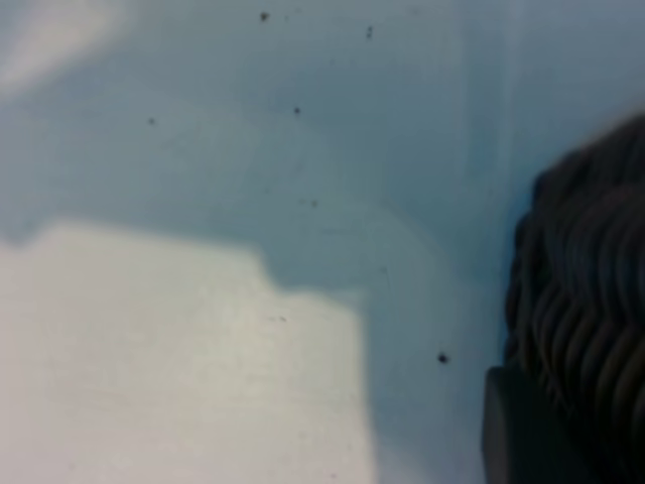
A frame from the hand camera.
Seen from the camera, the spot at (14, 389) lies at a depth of 129 mm.
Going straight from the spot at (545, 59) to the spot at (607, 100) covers 21 mm.
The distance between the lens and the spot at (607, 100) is 134 mm.
